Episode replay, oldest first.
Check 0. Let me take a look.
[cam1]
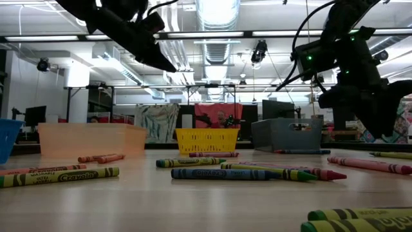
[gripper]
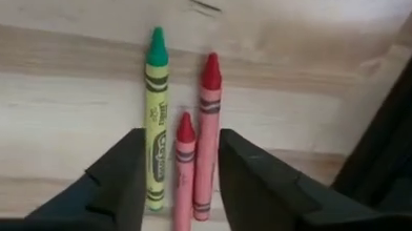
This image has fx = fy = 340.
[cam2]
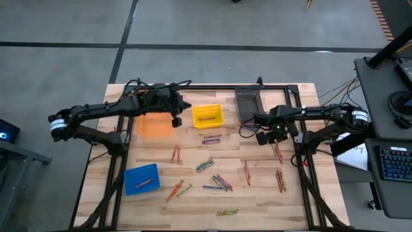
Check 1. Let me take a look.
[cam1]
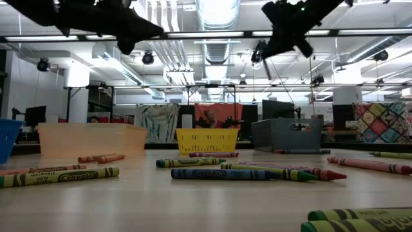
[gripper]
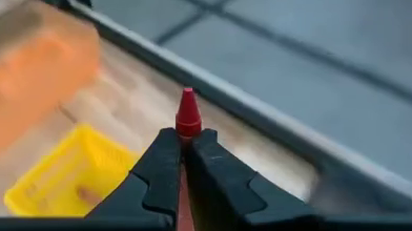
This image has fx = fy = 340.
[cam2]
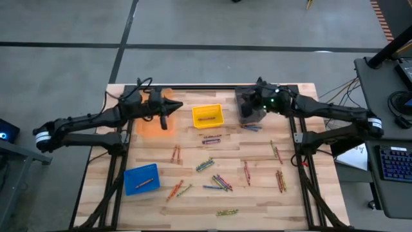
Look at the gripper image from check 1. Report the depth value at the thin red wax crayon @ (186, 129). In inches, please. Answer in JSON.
{"result_in": 3.9}
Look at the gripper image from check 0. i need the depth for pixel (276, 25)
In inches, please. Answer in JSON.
{"result_in": 5.3}
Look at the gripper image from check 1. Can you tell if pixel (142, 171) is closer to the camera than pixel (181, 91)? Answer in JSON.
{"result": true}
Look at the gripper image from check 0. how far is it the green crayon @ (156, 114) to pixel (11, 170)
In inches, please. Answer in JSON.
{"result_in": 2.9}
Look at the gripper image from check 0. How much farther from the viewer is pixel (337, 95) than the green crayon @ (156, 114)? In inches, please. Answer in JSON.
{"result_in": 1.0}
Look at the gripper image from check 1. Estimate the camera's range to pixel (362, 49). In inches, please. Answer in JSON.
{"result_in": 70.4}
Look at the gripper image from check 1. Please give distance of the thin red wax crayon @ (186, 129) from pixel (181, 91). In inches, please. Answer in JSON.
{"result_in": 14.9}
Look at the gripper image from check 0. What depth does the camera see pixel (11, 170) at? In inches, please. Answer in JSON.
{"result_in": 5.7}
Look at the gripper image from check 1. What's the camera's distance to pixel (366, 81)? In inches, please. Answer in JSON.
{"result_in": 64.8}
